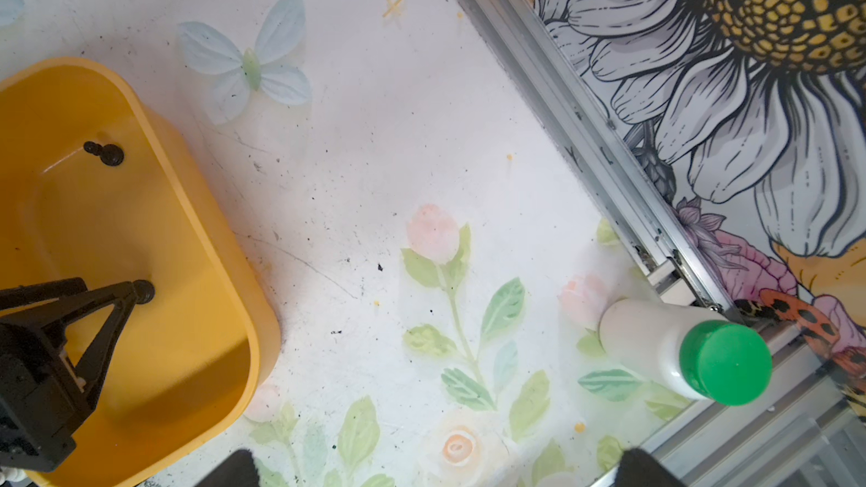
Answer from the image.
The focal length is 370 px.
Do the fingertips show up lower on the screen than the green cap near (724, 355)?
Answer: yes
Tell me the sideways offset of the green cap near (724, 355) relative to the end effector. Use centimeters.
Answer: right 15.0cm
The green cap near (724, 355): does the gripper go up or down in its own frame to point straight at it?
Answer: down
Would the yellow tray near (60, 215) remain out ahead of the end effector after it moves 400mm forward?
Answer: no
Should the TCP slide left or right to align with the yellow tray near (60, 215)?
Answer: left
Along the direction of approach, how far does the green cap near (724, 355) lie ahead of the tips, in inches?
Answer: about 3.4in
